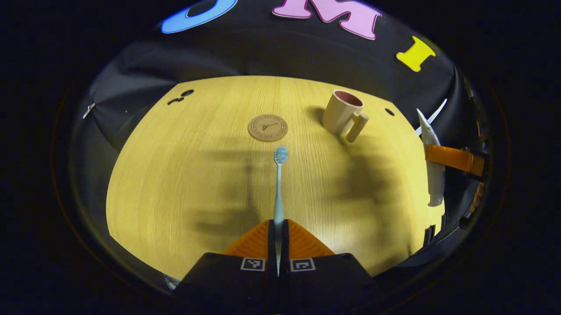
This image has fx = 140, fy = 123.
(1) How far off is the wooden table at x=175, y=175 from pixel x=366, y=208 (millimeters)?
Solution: 380 mm
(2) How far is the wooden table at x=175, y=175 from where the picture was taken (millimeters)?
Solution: 221 mm
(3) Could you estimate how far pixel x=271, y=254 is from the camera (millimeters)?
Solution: 76 mm
